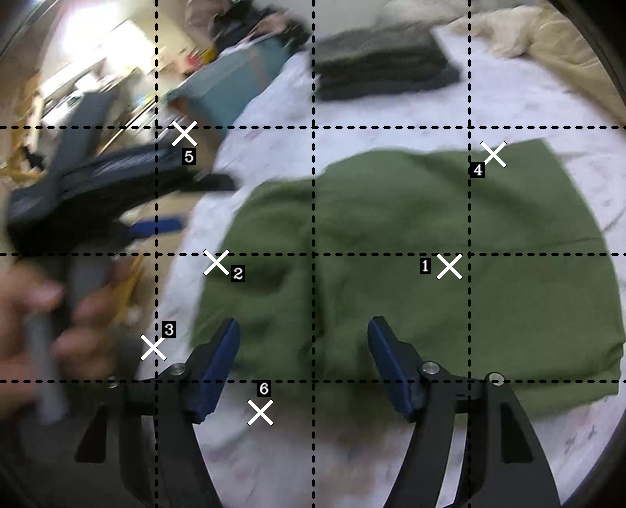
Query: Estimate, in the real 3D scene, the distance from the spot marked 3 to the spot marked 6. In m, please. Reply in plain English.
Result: Straight-line distance, the spot marked 3 to the spot marked 6: 0.204 m.
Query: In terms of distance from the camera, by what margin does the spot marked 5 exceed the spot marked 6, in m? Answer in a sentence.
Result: From the camera, the spot marked 5 is more distant than the spot marked 6 by 0.529 m.
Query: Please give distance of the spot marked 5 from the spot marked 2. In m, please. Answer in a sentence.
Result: The distance from the spot marked 5 to the spot marked 2 is 0.737 m.
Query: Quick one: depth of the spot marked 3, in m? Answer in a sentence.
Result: The spot marked 3 sits 0.285 m from the camera.
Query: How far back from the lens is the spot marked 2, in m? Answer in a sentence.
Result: In this image, the depth of the spot marked 2 is roughly 0.259 m.
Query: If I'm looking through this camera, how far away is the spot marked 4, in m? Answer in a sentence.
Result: Looking through the camera, the spot marked 4 is about 0.181 m away.
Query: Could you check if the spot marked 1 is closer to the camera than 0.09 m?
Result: nope
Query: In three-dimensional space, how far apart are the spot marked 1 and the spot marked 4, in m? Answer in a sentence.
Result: A straight line from the spot marked 1 to the spot marked 4 would be 0.153 m long.
